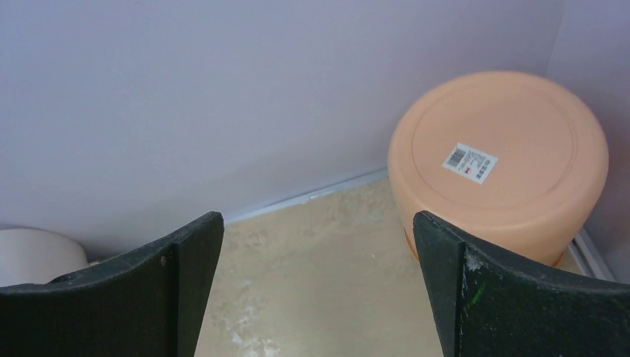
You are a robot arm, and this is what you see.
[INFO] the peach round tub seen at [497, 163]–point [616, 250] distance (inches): 11.3
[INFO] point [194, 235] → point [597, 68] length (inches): 18.8
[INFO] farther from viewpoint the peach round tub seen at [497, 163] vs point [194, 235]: peach round tub seen at [497, 163]
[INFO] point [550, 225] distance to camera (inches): 11.0
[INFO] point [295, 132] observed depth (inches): 21.0
